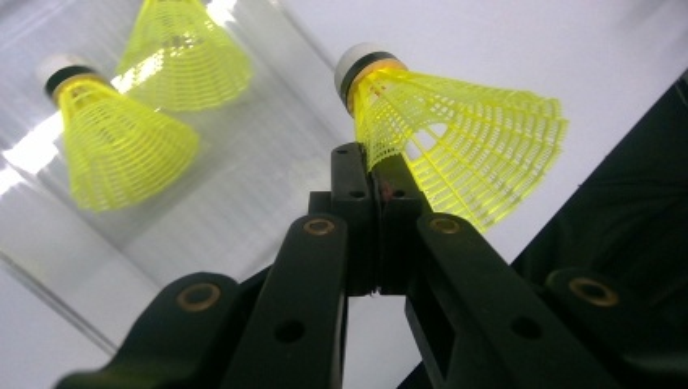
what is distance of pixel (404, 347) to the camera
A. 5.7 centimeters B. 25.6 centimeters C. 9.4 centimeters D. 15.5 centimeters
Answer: B. 25.6 centimeters
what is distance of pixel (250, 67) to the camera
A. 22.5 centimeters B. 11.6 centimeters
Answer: A. 22.5 centimeters
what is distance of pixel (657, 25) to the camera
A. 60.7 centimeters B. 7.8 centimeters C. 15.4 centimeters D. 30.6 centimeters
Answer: D. 30.6 centimeters
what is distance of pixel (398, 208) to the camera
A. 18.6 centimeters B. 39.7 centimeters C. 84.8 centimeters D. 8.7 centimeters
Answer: D. 8.7 centimeters
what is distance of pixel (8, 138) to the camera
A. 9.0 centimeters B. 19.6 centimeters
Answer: B. 19.6 centimeters
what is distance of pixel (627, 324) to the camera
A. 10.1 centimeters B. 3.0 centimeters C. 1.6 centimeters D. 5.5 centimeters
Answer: D. 5.5 centimeters
